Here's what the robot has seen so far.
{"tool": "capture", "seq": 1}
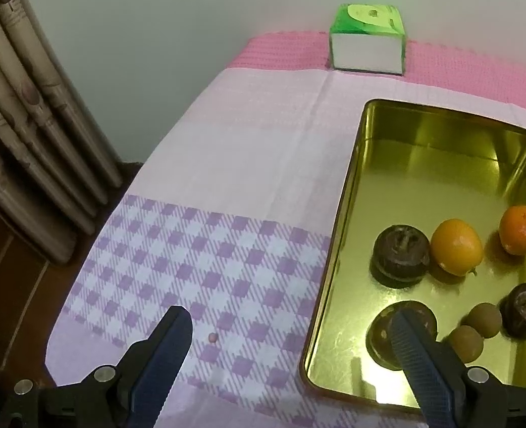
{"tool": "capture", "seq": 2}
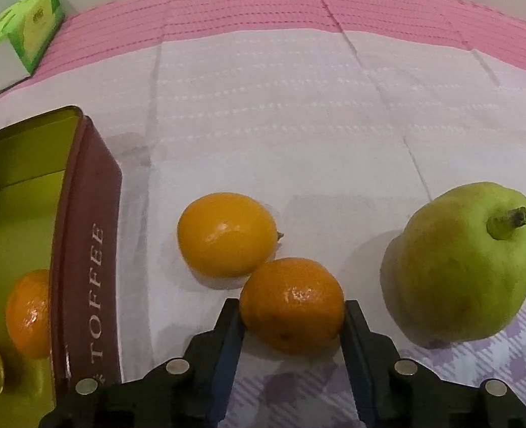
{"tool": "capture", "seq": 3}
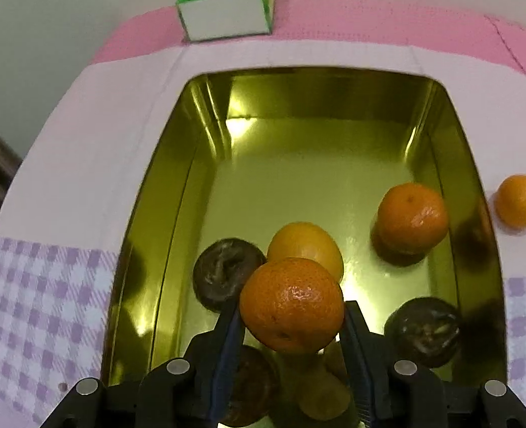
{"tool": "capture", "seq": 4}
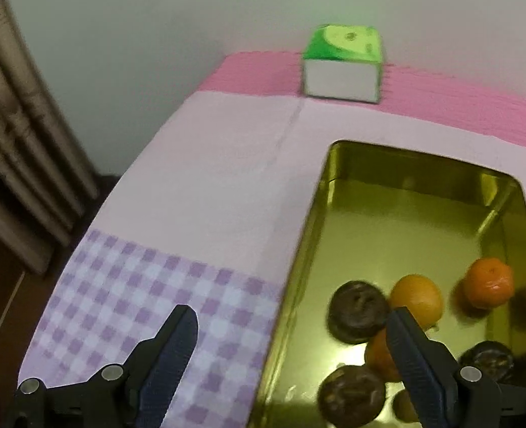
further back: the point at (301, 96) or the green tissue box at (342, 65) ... point at (301, 96)
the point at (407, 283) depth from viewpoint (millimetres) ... 179
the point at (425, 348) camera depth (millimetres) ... 77
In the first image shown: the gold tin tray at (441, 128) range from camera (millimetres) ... 237
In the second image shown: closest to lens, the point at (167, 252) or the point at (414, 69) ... point at (167, 252)
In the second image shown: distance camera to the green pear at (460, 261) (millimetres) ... 84
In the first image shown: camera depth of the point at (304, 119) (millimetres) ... 315
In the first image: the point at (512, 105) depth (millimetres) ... 278
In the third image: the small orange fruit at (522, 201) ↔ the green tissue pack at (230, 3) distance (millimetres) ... 309
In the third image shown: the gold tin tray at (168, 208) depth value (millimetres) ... 180
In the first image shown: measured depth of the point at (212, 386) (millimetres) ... 180
